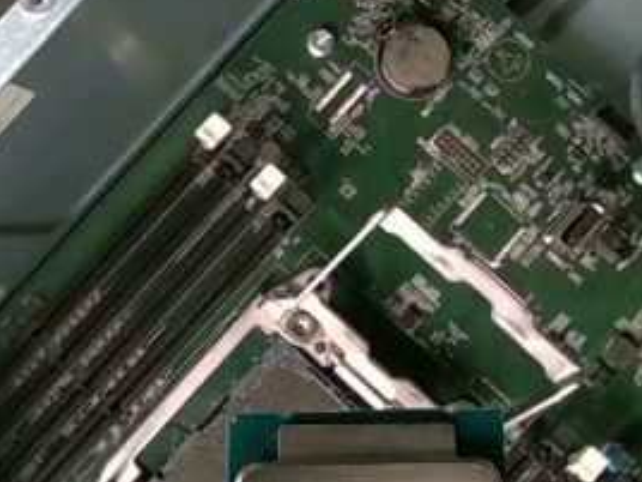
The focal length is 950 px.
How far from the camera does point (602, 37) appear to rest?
28.7cm

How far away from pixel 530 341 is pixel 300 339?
0.207 ft

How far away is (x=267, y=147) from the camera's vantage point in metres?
0.273

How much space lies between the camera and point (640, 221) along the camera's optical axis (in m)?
0.274

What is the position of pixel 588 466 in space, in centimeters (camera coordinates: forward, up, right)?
(25.7, -5.9, 7.0)

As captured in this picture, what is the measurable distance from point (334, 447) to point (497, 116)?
14.7 cm

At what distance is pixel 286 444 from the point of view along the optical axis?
0.499ft

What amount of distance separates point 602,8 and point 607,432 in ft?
0.414

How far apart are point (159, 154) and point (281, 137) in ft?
0.117

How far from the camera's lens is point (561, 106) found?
274 millimetres

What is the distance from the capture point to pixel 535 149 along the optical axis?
274mm

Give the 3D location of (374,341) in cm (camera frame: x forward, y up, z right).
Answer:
(27.6, -2.8, 1.5)

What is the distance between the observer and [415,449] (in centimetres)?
15.6

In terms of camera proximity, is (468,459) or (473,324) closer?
(468,459)

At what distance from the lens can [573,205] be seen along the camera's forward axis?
10.80 inches

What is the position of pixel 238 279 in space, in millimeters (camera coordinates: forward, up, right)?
(274, -11, -24)

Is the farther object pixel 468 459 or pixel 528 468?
pixel 528 468

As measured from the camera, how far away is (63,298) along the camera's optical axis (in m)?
0.276

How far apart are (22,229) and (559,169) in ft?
0.491

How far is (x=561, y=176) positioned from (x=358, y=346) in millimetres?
77

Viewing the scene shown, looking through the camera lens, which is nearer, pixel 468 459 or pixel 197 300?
pixel 468 459
